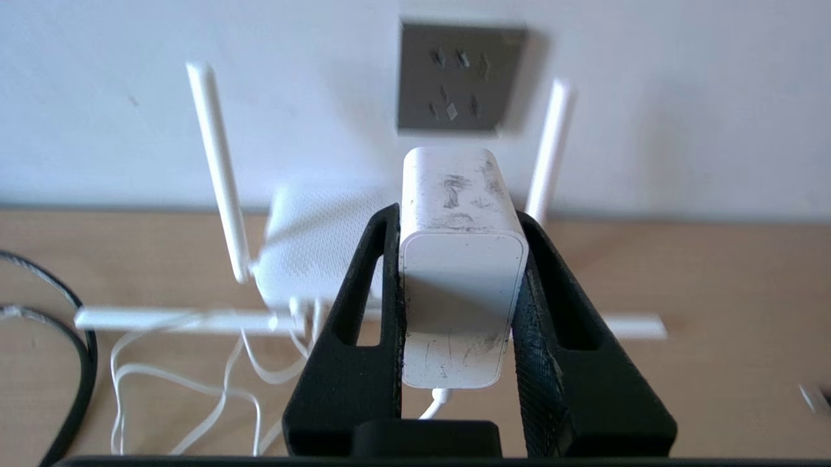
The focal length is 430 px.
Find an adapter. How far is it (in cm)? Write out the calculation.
Position in the image: (463, 279)
Opposite edges: (399, 267), (524, 269)
Apparent size = sqrt((524 - 399)^2 + (269 - 267)^2) = 125 px
True size: about 2.9 cm
Distance = focal length * true size / apparent size = 430 * 2.9 / 125 = 10.0 cm
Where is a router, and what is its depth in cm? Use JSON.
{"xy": [311, 240], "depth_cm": 34.7}
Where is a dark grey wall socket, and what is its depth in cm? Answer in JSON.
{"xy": [458, 77], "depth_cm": 31.0}
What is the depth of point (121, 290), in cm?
35.6
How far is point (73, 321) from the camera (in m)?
0.339
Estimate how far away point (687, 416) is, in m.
0.298
